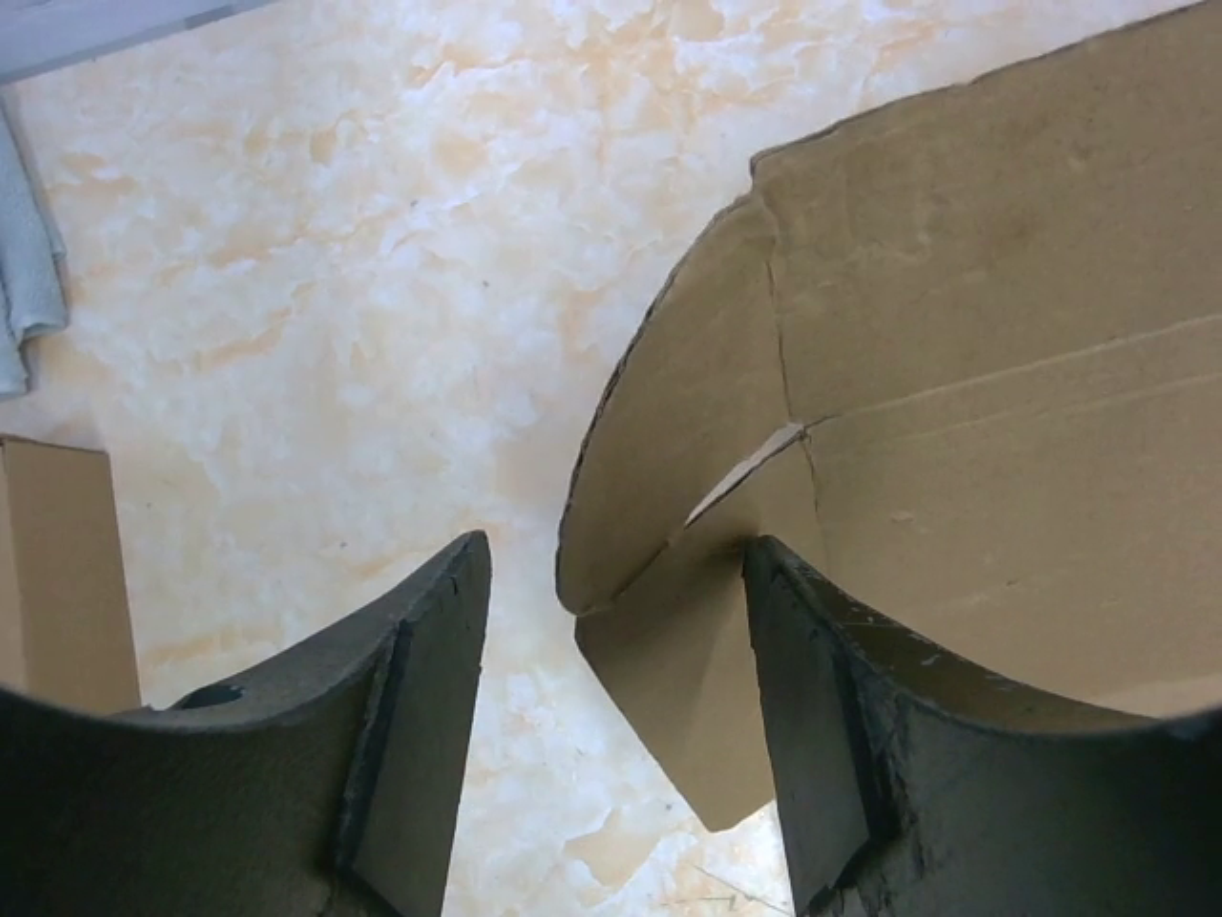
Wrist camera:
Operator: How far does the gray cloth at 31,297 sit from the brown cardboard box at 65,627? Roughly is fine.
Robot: roughly 7 in
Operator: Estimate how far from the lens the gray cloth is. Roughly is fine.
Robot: roughly 15 in
